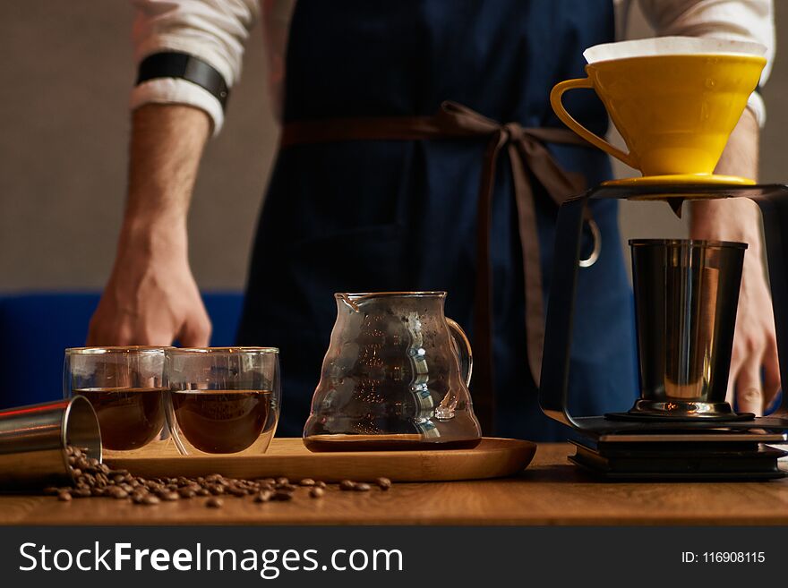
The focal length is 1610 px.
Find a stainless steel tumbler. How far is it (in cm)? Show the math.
Position in the image: (685, 325)
Opposite edges: (681, 416), (689, 241)
Apparent span = √((689 - 681)² + (416 - 241)²) = 175 px
Actual span ≈ 12.0 cm
Distance = focal length · actual span / apparent span = 1610 · 12.0 / 175 = 110.4 cm
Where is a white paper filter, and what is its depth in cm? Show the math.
Position in the image: (671, 47)
Opposite edges: (583, 53), (762, 46)
Apparent span = √((762 - 583)² + (53 - 46)²) = 179 px
Actual span ≈ 11.7 cm
Distance = focal length · actual span / apparent span = 1610 · 11.7 / 179 = 105.2 cm
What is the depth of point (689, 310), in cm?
109.5
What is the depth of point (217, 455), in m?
1.085
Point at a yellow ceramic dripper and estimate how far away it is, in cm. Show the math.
Position in the image: (670, 103)
Opposite edges: (555, 110), (749, 96)
Apparent span = √((749 - 555)² + (110 - 96)²) = 195 px
Actual span ≈ 12.8 cm
Distance = focal length · actual span / apparent span = 1610 · 12.8 / 195 = 105.7 cm
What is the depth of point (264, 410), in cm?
109.5
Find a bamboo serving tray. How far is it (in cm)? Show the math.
Position in the image: (338, 462)
Opposite edges: (108, 462), (531, 458)
Apparent span = √((531 - 108)² + (462 - 458)²) = 423 px
Actual span ≈ 28.0 cm
Distance = focal length · actual span / apparent span = 1610 · 28.0 / 423 = 106.6 cm
